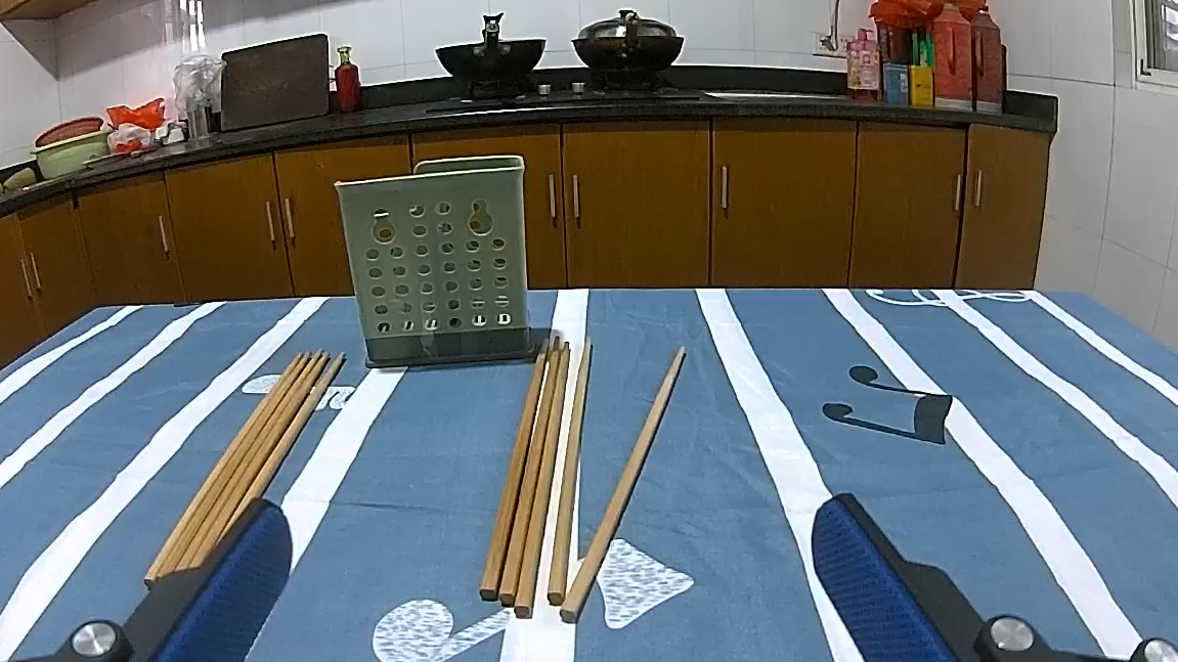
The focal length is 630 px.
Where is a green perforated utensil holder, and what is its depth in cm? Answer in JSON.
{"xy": [434, 243], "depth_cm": 43.0}
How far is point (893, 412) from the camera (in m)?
0.363
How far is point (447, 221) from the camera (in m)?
0.424
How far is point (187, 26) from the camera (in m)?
1.841
